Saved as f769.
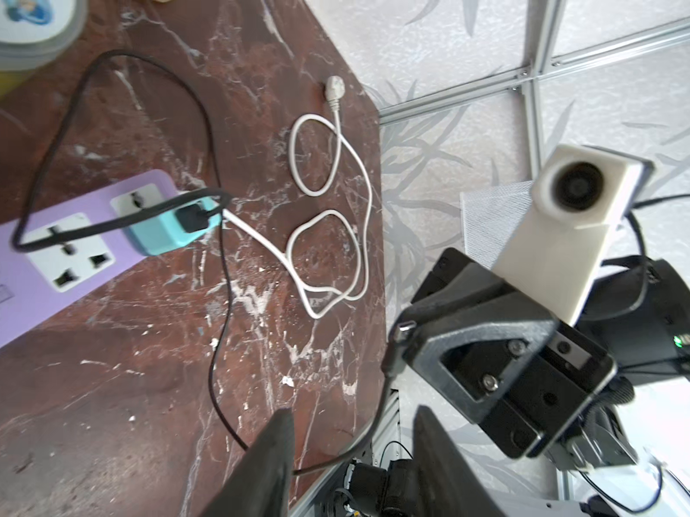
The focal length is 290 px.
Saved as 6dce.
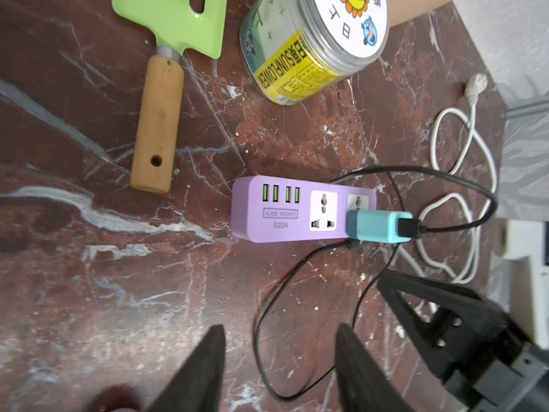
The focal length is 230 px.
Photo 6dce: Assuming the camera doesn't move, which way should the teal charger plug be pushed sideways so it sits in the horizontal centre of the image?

Left.

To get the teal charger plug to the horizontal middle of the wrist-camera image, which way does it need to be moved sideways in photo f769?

Right.

